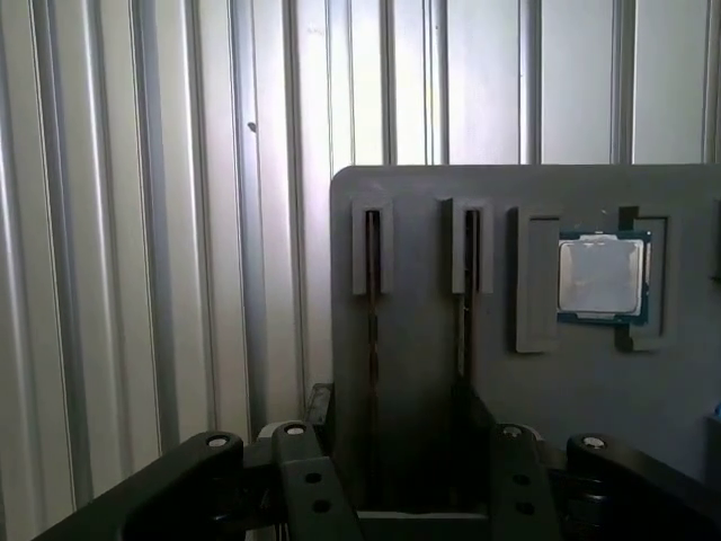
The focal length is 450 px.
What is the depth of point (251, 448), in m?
0.111
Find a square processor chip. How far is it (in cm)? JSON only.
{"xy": [602, 265], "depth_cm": 17.4}
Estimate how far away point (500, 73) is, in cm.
18.3
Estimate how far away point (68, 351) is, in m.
0.191
